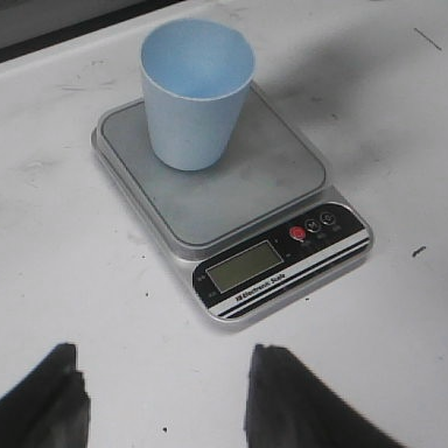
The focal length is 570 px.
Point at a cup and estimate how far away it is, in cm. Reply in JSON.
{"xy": [195, 61], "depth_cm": 40.4}
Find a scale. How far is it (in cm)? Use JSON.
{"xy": [256, 230], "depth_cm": 41.6}
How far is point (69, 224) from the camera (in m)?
0.439
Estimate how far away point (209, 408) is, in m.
0.370
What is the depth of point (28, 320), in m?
0.396
